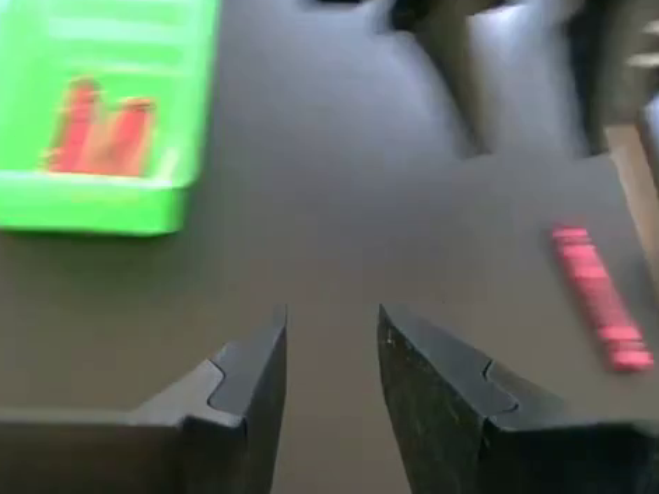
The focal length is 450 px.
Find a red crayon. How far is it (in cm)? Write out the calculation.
Pixel: (619, 333)
Endpoints: (568, 227), (637, 369)
Span in the image = √((637 - 568)² + (369 - 227)²) = 158 px
Real span ≈ 8.4 cm
Depth = focal length × real span / span in the image = 450 × 8.4 / 158 = 23.9 cm
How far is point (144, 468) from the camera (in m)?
0.04
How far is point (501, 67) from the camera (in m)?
0.34
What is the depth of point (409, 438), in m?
0.08
